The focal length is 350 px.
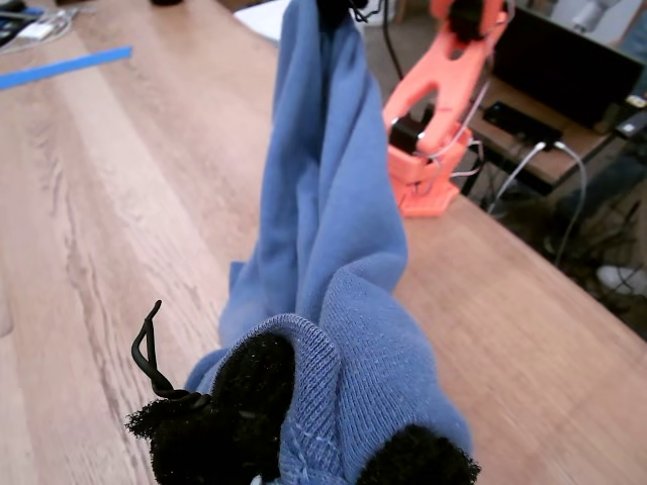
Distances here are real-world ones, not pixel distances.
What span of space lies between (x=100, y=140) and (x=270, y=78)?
28.5 cm

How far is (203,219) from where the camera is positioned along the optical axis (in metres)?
0.419

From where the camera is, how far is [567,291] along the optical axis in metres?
0.400

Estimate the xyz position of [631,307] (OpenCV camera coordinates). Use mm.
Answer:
(1111, 245, 1257)

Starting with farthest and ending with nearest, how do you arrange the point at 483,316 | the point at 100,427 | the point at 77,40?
the point at 77,40 > the point at 483,316 > the point at 100,427

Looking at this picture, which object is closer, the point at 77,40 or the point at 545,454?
the point at 545,454

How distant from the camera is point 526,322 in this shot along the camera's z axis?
1.222ft

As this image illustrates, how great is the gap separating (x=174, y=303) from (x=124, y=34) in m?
0.622

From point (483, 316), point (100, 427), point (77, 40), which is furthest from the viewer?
point (77, 40)

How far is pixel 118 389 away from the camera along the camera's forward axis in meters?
0.303

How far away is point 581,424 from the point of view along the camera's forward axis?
314mm

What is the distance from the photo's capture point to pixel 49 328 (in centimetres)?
33.2

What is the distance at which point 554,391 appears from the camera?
33.0 cm

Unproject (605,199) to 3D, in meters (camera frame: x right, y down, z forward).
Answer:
(1.076, -0.153, 1.337)

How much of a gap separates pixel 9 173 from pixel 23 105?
16.1cm

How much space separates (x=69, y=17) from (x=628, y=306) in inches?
73.16

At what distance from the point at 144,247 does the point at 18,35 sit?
24.46 inches

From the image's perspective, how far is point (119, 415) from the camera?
0.953 feet

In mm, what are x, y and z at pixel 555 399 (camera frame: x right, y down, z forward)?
(216, 148, 325)

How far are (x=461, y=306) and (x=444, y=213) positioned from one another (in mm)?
134

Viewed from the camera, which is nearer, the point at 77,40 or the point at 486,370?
the point at 486,370

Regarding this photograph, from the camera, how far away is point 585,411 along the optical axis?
0.321 meters

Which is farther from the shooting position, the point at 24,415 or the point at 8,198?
the point at 8,198
